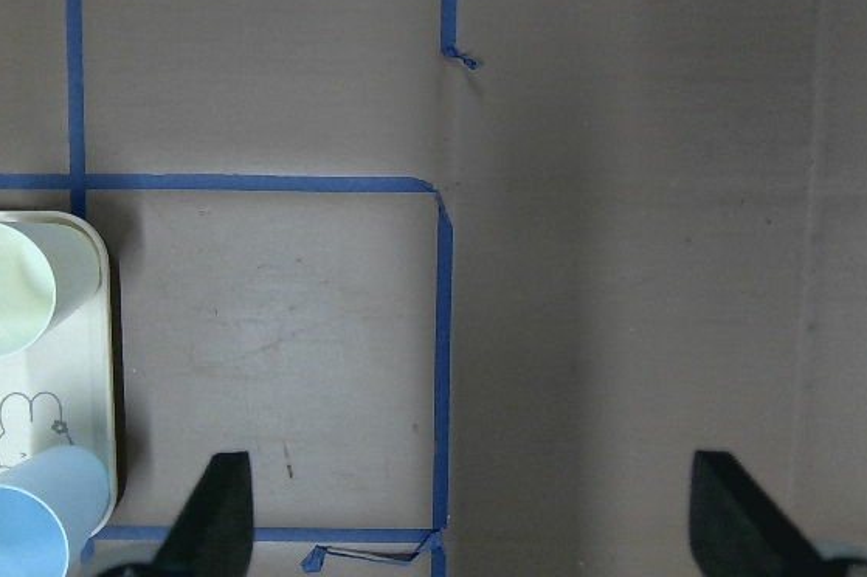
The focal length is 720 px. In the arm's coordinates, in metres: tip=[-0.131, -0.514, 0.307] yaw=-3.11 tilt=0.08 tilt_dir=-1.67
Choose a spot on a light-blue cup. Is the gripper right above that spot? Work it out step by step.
Light-blue cup: at (24, 523)
Going straight down, the gripper lands at: (440, 278)
Offset right in the picture ≈ -0.271 m
Offset up in the picture ≈ -0.152 m
Picture right, in the arm's axes = (cos(yaw), sin(yaw)) = (cos(-3.11), sin(-3.11)) = (-1.000, -0.032)
Picture up, in the arm's axes = (-sin(yaw), cos(yaw)) = (0.032, -1.000)
Move = offset right × picture right + offset up × picture up = -0.271 × (-1.000, -0.032) + (-0.152) × (0.032, -1.000) = (0.266, 0.161) m
Target = tip + move = (-0.131, -0.514) + (0.266, 0.161) = (0.135, -0.353) m
Length of the move = √(0.266² + 0.161²) = 0.311 m
Lined up (within 0.02 m)? 0.311 ≥ 0.02, so no
